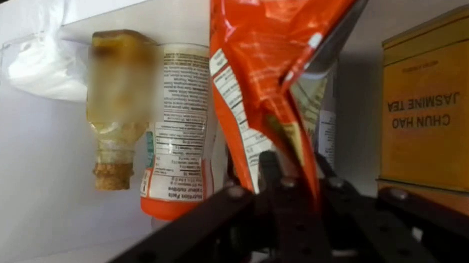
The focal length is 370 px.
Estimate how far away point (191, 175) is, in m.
0.289
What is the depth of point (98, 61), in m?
0.276
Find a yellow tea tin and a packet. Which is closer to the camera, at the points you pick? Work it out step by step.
Yellow tea tin: pixel (430, 137), depth ≈ 21.0 cm
Packet: pixel (270, 37), depth ≈ 13.0 cm
Compare the depths: 13.0 < 21.0
Answer: packet
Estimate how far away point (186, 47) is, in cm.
29.5
